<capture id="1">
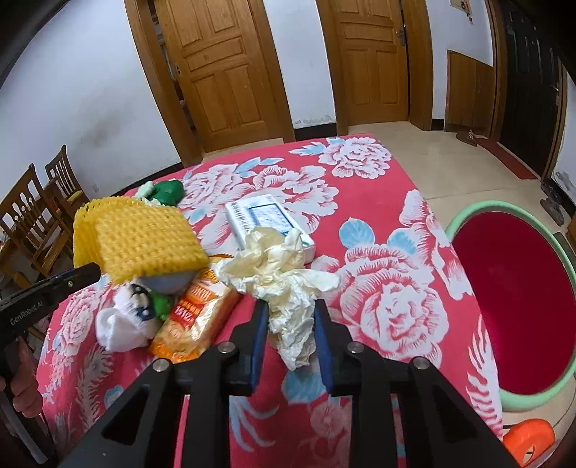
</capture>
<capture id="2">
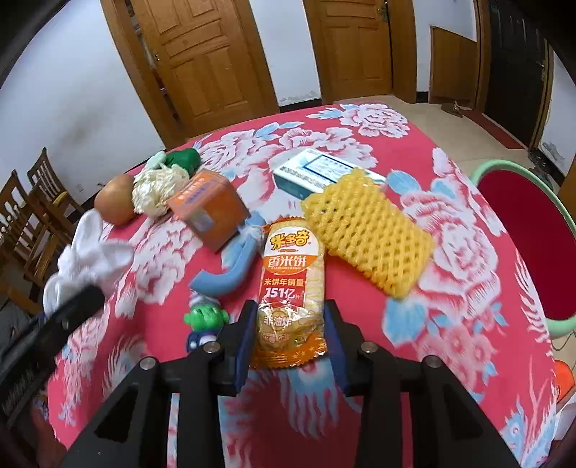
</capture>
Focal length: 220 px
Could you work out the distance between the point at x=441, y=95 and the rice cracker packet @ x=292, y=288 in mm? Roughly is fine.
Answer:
2591
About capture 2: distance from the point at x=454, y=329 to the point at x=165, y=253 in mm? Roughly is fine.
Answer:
242
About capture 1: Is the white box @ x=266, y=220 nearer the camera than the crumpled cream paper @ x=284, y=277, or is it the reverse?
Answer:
crumpled cream paper
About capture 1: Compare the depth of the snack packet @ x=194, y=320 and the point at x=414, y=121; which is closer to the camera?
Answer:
snack packet @ x=194, y=320
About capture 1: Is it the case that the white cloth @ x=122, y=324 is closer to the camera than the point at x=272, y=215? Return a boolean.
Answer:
true
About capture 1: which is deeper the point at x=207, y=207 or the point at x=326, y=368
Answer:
point at x=207, y=207
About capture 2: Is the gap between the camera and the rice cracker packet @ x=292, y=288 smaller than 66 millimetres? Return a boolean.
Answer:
false
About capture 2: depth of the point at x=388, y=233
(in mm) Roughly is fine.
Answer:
124
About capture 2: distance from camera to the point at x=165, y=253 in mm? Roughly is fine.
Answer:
188
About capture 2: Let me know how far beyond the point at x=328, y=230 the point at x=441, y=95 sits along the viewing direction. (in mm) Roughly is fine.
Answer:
1300
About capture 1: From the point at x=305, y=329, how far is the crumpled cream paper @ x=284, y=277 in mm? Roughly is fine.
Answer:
31
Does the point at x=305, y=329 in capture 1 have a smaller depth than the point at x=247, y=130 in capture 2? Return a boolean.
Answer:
true
